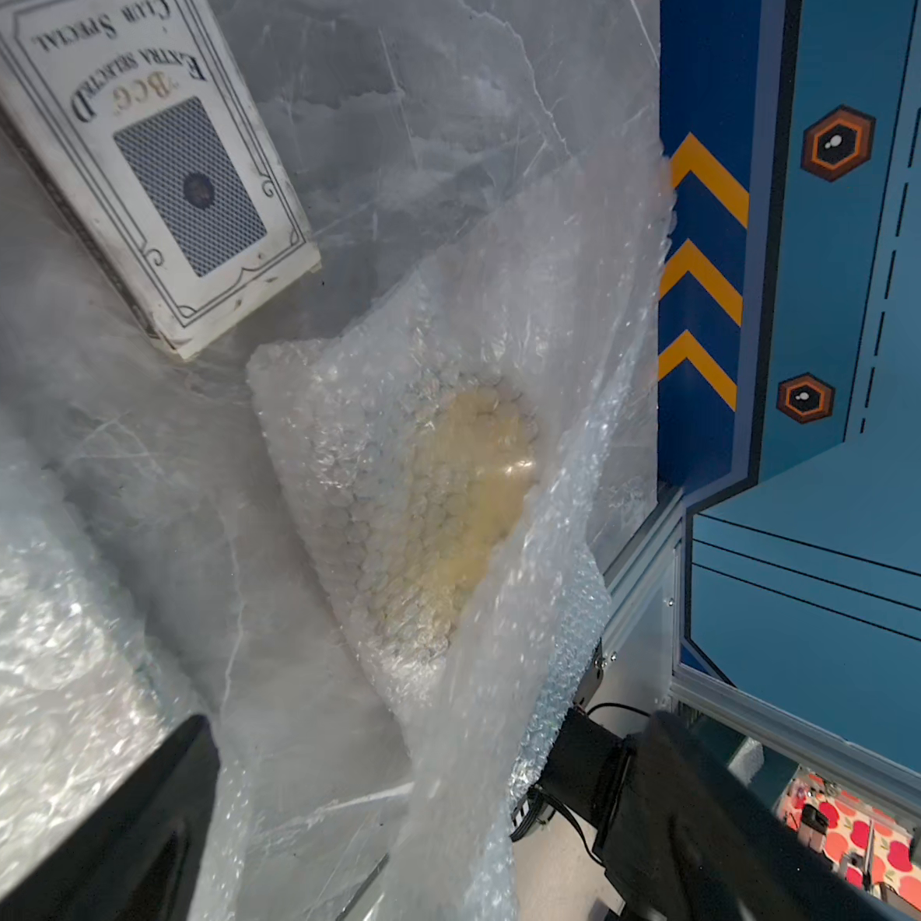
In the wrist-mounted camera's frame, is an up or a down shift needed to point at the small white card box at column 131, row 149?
up
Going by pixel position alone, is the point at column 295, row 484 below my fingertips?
no
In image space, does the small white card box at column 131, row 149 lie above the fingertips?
yes
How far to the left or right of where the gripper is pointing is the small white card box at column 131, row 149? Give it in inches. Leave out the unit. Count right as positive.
-3.3
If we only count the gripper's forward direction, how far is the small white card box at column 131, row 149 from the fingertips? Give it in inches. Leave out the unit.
4.0
